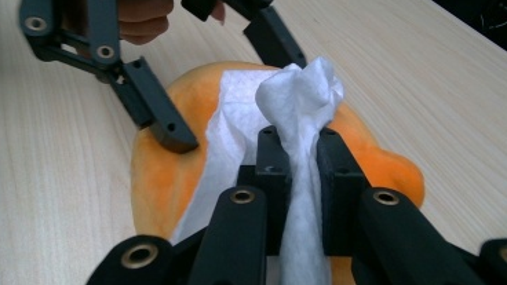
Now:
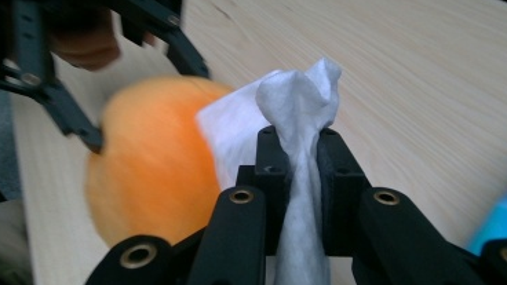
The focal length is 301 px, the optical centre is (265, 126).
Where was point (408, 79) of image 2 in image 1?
[432, 125]
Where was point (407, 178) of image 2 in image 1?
hidden
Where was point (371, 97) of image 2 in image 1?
[395, 138]
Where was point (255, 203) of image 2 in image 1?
on the gripper
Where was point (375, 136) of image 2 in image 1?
hidden
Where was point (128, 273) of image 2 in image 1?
on the gripper
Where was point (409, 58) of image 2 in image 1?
[434, 103]
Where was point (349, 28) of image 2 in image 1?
[375, 56]
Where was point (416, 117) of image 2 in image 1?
[439, 170]
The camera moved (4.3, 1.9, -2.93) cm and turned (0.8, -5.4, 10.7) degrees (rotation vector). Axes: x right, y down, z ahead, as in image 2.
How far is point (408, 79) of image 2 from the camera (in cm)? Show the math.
In image 1: (432, 125)
Lens distortion: small
Without the rotation = (432, 125) rotated by (-0.8, 5.4, -10.7) degrees = (468, 94)
Disparity in x = 468 - 408 = 60 px
Pixels from centre = 468 - 265 = 203 px
Depth = (focal length * move right - pixels from centre * move ahead) / disparity = (301 * 4.3 - 203 * (-2.93)) / 60 = (1294.3 - (-594.79)) / 60 = 1889.09 / 60 = 31.5 cm
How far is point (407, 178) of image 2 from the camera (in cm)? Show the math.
In image 1: hidden, so can't triangulate
Depth by eye ~ 23.3 cm
